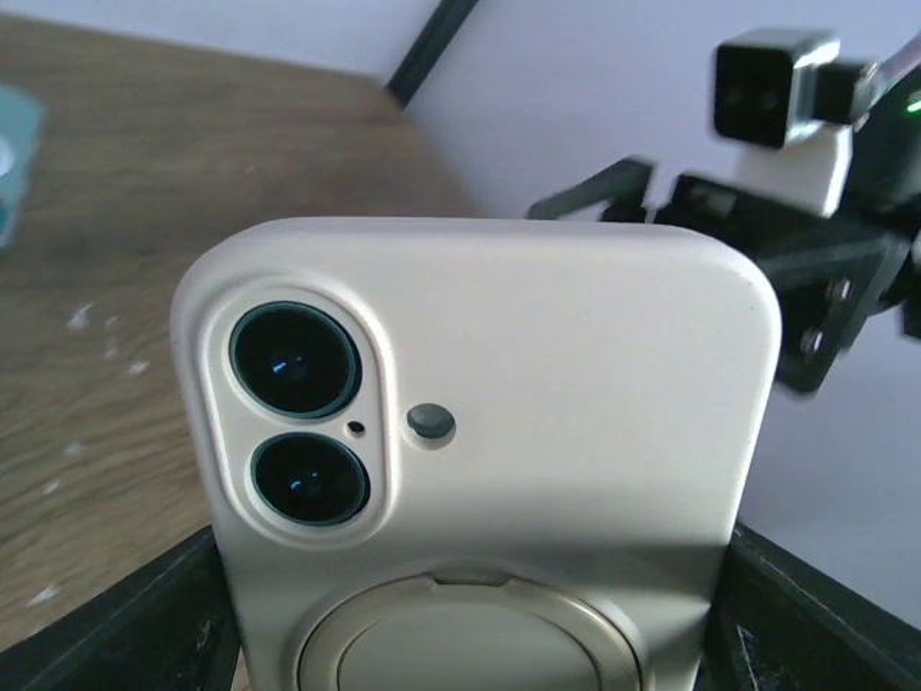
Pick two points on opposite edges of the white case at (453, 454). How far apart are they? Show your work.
Real span ≈ 7.5 cm
Endpoints: (197, 454), (750, 454)
Apparent span = 750 - 197 = 553 px
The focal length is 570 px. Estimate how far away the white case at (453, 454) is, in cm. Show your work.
Depth = focal length · real span / apparent span = 570 · 7.5 / 553 = 7.7 cm
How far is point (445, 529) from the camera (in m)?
0.079
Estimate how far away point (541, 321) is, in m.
0.069
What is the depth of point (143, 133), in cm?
45.9
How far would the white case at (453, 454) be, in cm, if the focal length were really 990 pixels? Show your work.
Depth = focal length · real span / apparent span = 990 · 7.5 / 553 = 13.4 cm
